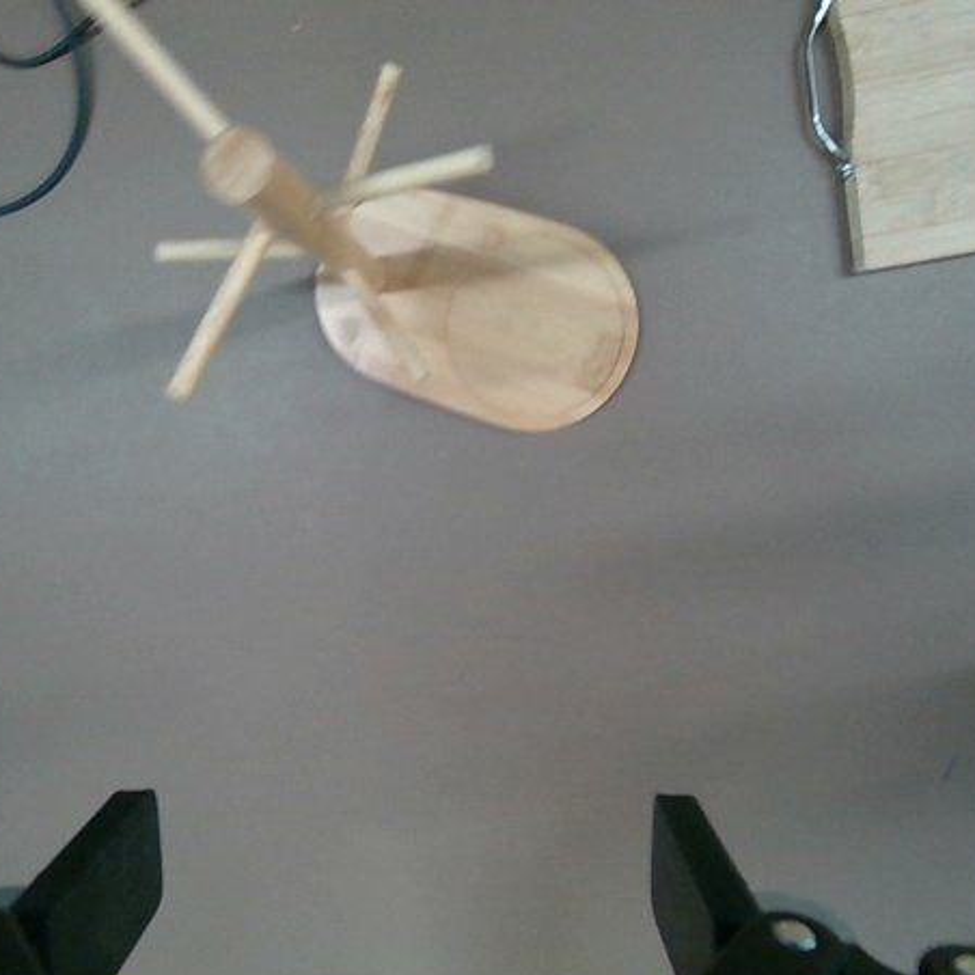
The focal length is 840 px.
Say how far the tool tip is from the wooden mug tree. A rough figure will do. 44cm
